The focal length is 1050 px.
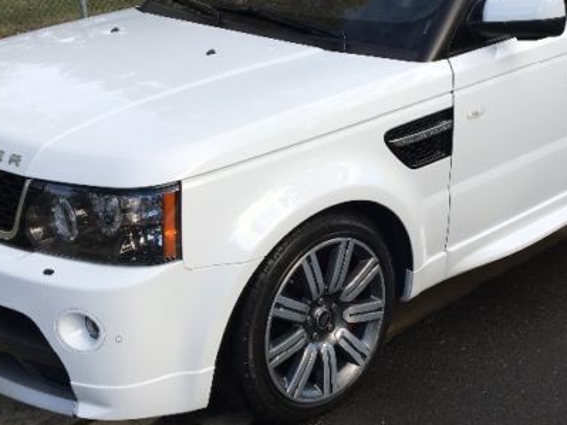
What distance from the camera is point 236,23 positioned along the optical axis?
4.14 meters

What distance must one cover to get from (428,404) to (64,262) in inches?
56.4

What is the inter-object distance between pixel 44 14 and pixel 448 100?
29.0ft

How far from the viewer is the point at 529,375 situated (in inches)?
154

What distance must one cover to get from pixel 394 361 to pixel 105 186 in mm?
1561

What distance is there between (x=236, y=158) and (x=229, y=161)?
0.09 feet

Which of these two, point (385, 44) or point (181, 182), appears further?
point (385, 44)

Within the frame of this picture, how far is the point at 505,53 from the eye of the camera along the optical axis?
154 inches

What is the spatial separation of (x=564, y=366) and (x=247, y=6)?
1.89 metres

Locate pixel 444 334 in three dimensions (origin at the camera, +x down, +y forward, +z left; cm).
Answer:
(50, 428, -66)

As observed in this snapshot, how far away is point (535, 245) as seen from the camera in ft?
16.9

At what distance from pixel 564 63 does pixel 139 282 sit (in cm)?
213

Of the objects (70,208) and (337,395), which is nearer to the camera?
(70,208)

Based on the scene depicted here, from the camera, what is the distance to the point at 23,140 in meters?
3.18

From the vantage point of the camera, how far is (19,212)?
3157 mm

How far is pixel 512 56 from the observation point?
3946mm

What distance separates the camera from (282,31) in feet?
13.0

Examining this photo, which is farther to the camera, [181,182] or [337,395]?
[337,395]

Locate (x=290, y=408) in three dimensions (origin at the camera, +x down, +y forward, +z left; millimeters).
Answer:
(661, 3549, -26)

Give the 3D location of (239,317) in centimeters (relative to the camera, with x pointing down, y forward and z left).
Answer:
(33, 330, 14)

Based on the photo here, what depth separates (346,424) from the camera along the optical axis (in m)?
3.65
